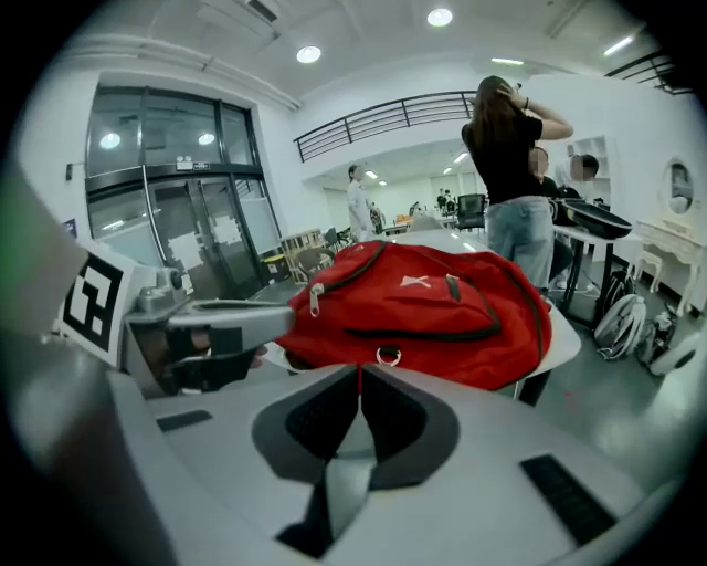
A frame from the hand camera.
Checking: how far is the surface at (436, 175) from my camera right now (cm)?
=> 531.1 centimetres, roughly.
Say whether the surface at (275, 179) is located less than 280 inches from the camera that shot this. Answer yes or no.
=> Yes.
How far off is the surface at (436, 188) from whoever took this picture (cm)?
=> Around 546.5 centimetres.
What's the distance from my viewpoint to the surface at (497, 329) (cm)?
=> Depth: 17.5 centimetres.
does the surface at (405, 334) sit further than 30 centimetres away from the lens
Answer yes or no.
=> No.
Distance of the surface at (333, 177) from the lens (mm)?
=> Around 4660 millimetres.
